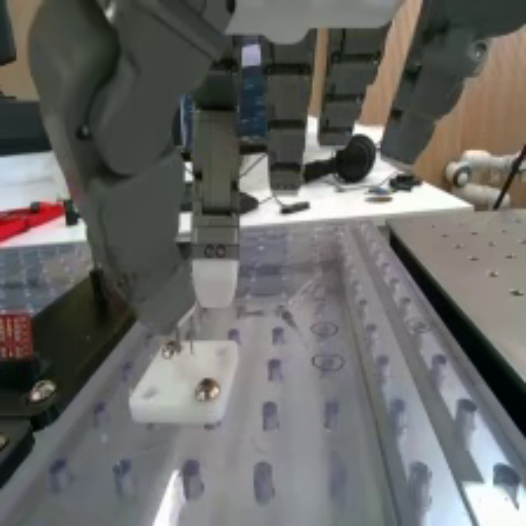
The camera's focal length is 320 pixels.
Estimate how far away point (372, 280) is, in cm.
21.9
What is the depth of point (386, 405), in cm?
12.5
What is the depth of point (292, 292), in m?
0.217
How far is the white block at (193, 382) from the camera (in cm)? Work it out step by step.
Physical size ~ 4.1 cm
Endpoints: (139, 382), (233, 382)
Apparent size = 233 - 139 = 94 px
Depth = focal length * physical size / apparent size = 320 * 4.1 / 94 = 14.0 cm
